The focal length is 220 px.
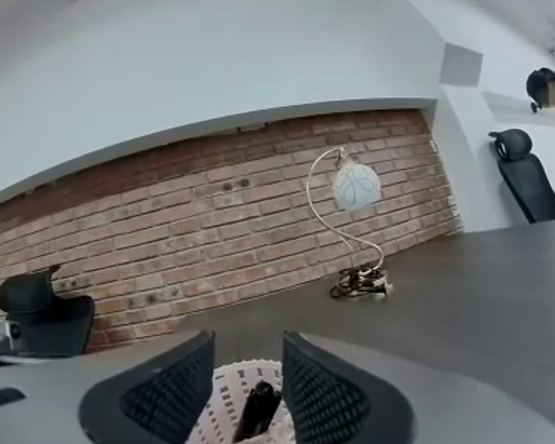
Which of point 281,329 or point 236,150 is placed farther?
point 236,150

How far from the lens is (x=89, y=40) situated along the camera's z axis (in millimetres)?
733

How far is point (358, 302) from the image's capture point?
19.87 inches

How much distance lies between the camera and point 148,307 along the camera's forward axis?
2.435ft

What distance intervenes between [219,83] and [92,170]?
674 mm

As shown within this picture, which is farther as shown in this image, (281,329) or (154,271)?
(154,271)

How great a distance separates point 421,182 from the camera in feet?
3.433

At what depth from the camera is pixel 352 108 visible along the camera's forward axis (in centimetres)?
96.3

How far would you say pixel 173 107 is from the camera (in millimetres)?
746

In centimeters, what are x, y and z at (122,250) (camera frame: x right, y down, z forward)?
(-61.3, 11.6, 75.7)

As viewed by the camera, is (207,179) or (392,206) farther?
(392,206)

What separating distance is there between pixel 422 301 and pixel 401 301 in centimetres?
4.4

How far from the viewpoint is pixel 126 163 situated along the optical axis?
813 millimetres

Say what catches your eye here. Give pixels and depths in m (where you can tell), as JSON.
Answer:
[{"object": "black marker", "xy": [256, 412]}, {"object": "lamp", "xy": [355, 188], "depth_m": 0.583}]

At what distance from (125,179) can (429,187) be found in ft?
4.745

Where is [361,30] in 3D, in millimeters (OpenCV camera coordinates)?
(495, -1051, 996)

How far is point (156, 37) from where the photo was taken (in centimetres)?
78.8

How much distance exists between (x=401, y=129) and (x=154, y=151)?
1222 mm
